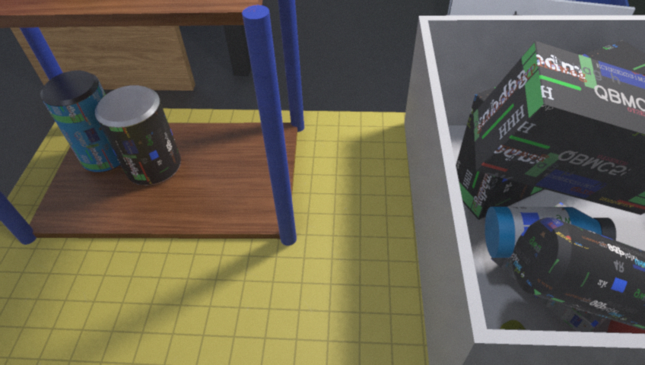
Between the spot at (389, 344) and the box at (567, 128), the distance is 0.27 meters.
The estimated depth of the box at (567, 128) from the camera is 0.36 meters.
The direct distance between the spot at (479, 87) and the can at (79, 117) works out to 0.50 meters.
In camera coordinates, the can at (79, 117) has a depth of 0.56 meters.
Seen from the camera, the spot at (176, 158) lies at a depth of 0.62 meters.
The camera is separated from the spot at (530, 311) by 0.49 meters.
The estimated depth of the spot at (414, 196) from the camera is 0.58 meters.
In terms of distance to the camera, between the spot at (56, 49) and the spot at (406, 148) the larger belongs to the spot at (56, 49).
